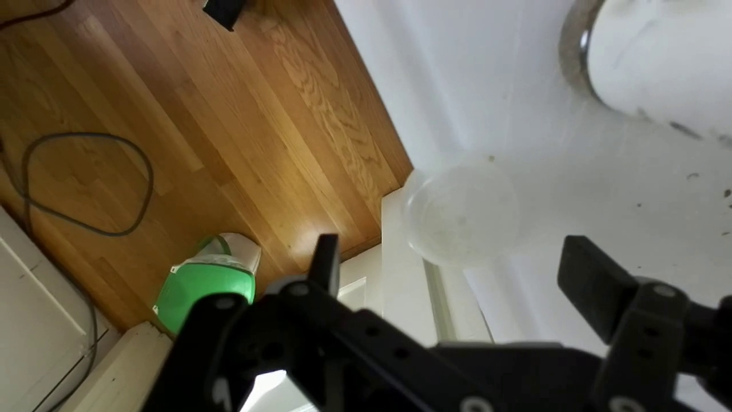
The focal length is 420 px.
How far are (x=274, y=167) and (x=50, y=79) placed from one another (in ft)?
2.083

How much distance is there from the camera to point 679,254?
182mm

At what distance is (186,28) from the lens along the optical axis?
1.065 m

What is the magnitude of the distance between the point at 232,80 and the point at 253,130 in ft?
0.453

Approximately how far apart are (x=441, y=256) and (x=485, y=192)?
0.109 feet

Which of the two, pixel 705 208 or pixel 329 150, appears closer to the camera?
pixel 705 208

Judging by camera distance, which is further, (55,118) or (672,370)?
(55,118)

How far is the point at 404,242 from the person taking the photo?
2.904 ft

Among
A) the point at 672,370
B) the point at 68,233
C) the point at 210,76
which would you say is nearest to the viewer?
the point at 672,370

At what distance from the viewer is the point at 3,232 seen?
1307 millimetres

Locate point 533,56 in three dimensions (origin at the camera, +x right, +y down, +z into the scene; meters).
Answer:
(0.060, -0.055, 0.153)

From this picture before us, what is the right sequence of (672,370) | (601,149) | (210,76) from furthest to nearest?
(210,76), (601,149), (672,370)

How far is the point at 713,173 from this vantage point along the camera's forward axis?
167 mm

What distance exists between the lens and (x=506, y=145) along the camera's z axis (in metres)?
0.166

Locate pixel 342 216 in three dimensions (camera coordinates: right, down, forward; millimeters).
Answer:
(-82, 27, 1262)

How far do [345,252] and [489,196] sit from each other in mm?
1155

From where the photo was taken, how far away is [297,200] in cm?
124.3

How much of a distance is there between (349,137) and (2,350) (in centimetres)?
114.1

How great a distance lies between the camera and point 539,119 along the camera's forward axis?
16.2 cm

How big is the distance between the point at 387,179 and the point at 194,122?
1.833ft

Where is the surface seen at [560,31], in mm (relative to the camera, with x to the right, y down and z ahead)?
(68, -63, 150)

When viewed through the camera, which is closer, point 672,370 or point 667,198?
point 672,370

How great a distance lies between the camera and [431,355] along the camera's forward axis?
0.274ft
